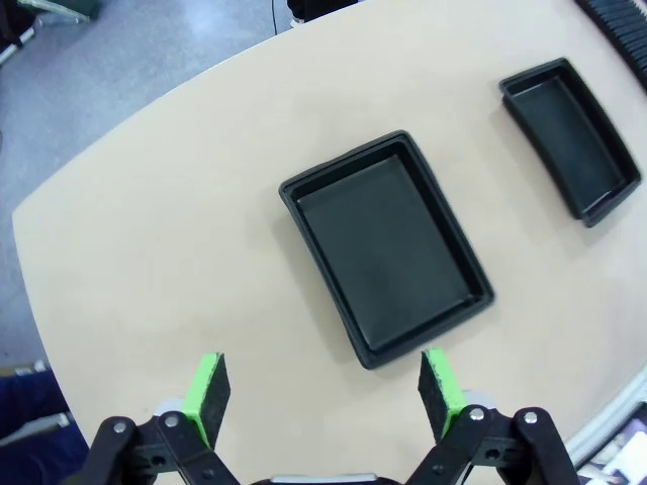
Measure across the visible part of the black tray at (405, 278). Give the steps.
Actual size ≈ 18.7 cm
Edges: (341, 157), (432, 337)
Apparent size = sqrt((432 - 341)^2 + (337 - 157)^2) = 202 px
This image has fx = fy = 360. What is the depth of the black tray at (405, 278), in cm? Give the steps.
Depth = focal length * actual size / apparent size = 360 * 18.7 / 202 = 33.3 cm
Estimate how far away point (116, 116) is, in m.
1.338
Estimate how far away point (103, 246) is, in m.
0.361
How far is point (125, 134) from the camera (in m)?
0.381
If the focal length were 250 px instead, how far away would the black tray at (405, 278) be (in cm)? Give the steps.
Depth = focal length * actual size / apparent size = 250 * 18.7 / 202 = 23.1 cm
